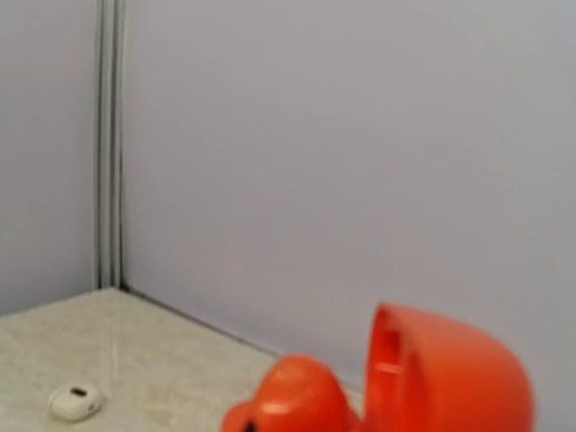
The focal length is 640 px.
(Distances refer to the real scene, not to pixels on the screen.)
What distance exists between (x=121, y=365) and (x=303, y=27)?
44.6 centimetres

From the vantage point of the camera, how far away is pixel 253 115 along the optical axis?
0.80 meters

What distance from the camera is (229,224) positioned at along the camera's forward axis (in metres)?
0.85

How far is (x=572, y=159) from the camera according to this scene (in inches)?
22.22

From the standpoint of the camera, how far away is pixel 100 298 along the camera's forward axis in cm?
92.4

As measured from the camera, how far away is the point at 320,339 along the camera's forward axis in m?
0.78

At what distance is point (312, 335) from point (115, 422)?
0.27 m

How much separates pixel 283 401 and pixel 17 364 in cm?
71.4

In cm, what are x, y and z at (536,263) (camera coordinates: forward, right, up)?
(60.0, 24.0, -4.6)

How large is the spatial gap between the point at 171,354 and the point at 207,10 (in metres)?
0.44

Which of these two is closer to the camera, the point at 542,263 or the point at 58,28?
the point at 542,263

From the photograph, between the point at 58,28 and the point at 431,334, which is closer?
the point at 431,334

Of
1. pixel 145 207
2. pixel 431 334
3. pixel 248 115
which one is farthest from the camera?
pixel 145 207

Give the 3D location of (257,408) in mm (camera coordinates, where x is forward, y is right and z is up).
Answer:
(83, -4, -25)

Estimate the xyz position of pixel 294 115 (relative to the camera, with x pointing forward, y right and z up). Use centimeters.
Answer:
(75.6, 0.8, 11.8)

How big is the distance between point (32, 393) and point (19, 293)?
0.957 ft

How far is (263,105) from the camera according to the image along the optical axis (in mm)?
782

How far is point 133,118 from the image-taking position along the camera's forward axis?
0.94 metres

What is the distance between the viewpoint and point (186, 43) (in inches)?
33.49

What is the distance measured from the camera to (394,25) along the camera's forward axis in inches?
25.86

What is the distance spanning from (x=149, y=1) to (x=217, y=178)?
0.28 meters

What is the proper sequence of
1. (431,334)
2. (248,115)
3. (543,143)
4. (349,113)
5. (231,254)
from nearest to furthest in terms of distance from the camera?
(431,334) < (543,143) < (349,113) < (248,115) < (231,254)

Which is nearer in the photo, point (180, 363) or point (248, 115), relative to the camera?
point (180, 363)
